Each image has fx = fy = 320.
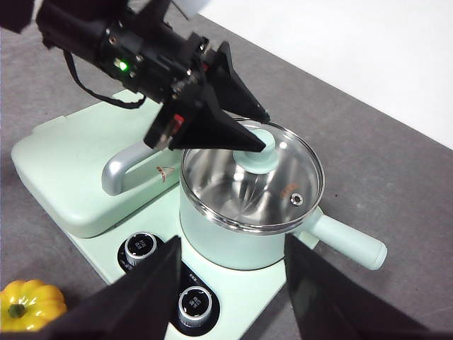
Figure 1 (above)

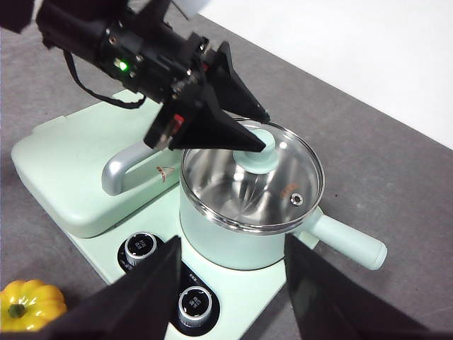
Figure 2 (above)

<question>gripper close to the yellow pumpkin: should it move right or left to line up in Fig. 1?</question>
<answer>left</answer>
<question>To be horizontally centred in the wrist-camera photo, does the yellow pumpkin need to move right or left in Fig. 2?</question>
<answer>right</answer>
